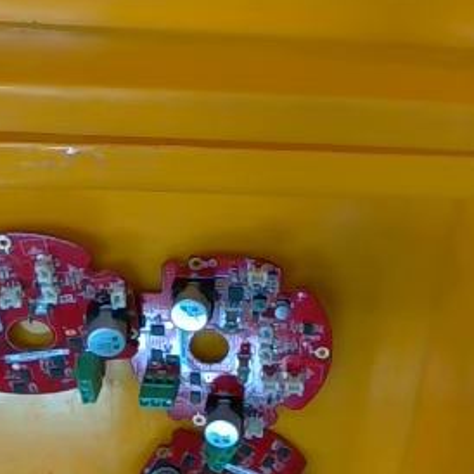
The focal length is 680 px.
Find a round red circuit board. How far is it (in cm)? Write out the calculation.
Pixel: (274, 346)
Endpoints: (142, 330), (328, 360)
Size in the image = sqrt((328 - 142)**2 + (360 - 330)**2) = 188 px
Actual size ~ 8.3 cm
Distance = focal length * actual size / size in the image = 680 * 8.3 / 188 = 30.0 cm
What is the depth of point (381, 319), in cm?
31.0
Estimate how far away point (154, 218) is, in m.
0.28
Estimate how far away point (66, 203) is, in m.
0.28
